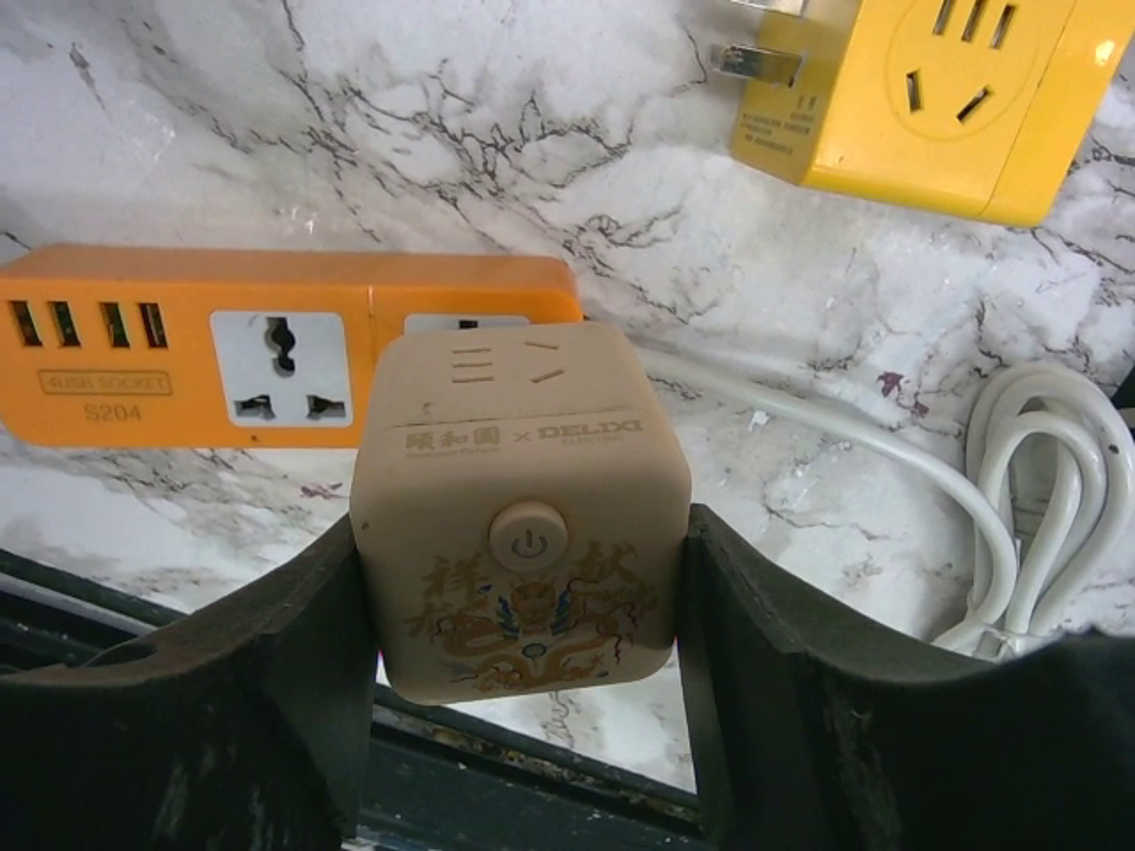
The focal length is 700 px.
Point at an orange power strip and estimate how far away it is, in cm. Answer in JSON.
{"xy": [132, 346], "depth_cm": 18.1}
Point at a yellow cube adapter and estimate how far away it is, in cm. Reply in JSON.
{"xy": [951, 107], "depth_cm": 14.2}
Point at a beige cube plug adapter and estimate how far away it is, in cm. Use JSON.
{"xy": [522, 488], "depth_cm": 11.0}
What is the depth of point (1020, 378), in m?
0.223
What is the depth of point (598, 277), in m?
0.214
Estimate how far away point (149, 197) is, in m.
0.193
